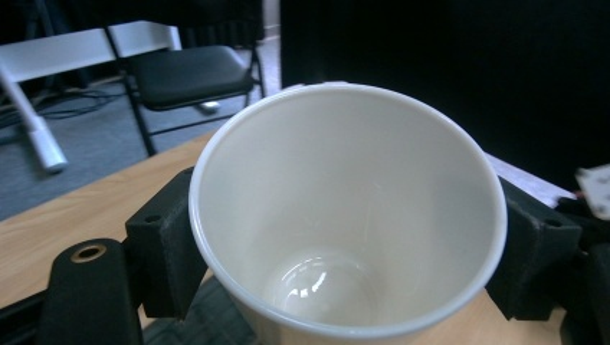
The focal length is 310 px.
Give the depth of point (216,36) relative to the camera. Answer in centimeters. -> approximately 206.9 centimeters
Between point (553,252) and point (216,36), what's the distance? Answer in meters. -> approximately 2.298 meters
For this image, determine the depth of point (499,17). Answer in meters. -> approximately 0.646 meters
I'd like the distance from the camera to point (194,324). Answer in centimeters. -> approximately 26.4 centimeters
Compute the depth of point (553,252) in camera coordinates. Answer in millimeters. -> approximately 66 millimeters
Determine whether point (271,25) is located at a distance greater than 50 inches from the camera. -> yes
